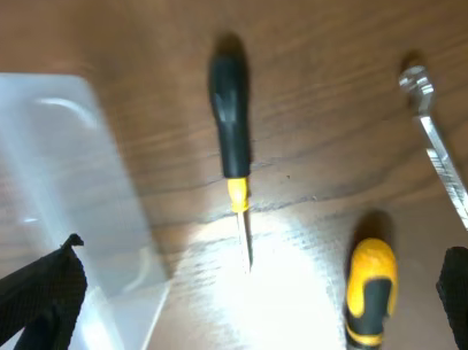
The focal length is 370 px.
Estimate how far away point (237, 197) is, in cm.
23.5
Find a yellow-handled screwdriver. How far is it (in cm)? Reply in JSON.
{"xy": [228, 76], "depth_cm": 21.5}
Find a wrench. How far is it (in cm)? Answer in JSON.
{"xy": [416, 86], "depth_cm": 22.3}
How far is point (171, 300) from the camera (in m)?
0.271
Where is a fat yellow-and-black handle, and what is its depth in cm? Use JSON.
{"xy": [373, 273], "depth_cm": 22.1}
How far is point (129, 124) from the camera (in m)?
0.244
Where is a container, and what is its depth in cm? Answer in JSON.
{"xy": [10, 173], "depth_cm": 25.9}
